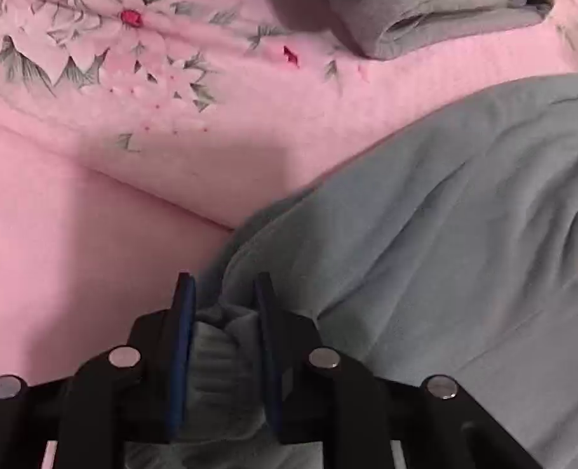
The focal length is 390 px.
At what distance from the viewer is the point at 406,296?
0.458ft

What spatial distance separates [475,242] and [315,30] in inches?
5.47

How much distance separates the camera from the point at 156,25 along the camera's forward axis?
0.578 ft

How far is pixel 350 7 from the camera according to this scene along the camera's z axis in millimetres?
174

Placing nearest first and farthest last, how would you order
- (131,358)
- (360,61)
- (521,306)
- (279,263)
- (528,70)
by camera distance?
(131,358)
(279,263)
(521,306)
(360,61)
(528,70)

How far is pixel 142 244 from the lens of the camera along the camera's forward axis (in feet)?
0.492

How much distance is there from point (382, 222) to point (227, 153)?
2.91 inches

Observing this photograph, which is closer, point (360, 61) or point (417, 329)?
point (417, 329)

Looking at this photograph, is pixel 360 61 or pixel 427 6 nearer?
pixel 427 6

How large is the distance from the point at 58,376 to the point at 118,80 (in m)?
0.142

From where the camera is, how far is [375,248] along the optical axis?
141 millimetres

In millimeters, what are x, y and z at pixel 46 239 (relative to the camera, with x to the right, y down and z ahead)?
(-101, 5, 142)

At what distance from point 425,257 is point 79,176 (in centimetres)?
14.9

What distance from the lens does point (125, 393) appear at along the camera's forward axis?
0.068 metres

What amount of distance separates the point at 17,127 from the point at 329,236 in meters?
0.154

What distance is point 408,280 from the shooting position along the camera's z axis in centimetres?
14.1

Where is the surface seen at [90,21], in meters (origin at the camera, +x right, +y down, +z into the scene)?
(-0.110, -0.120, 0.177)

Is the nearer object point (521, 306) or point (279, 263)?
point (279, 263)

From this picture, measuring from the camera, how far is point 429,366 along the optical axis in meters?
0.135

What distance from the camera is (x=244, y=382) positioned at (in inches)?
4.22

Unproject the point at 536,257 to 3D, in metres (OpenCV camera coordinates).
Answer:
(0.118, 0.015, 0.159)

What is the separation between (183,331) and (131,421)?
0.027 metres

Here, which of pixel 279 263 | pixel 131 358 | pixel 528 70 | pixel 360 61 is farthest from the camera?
pixel 528 70
